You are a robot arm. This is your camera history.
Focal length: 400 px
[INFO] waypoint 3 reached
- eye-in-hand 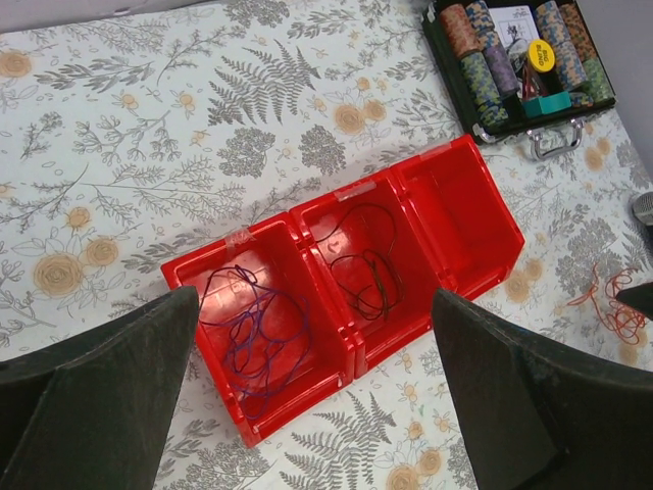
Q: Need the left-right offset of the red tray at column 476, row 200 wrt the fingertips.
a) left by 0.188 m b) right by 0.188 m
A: b
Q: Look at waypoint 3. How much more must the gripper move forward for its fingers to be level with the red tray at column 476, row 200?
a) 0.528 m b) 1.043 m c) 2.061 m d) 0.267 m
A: d
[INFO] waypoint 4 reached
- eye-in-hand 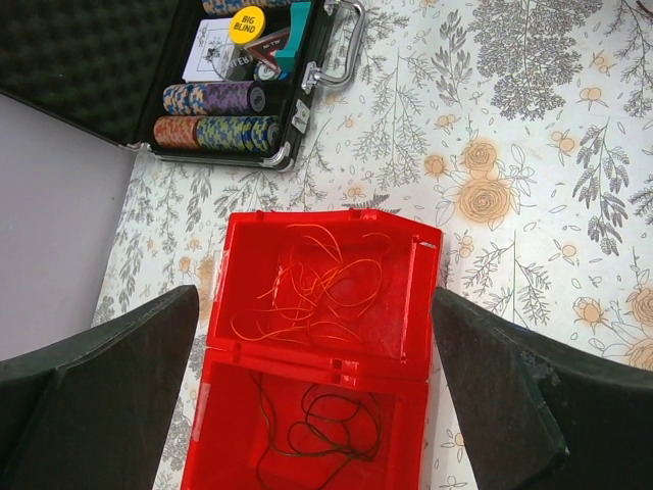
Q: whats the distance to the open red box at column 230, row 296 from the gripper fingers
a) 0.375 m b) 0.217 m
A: b
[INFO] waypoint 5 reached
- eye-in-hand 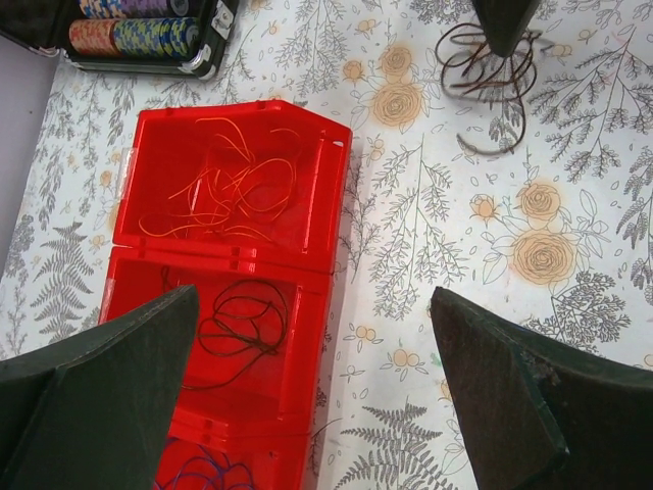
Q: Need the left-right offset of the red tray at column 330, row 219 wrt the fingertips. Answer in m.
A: right by 0.010 m
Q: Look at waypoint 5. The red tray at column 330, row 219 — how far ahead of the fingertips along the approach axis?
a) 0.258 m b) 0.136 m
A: b
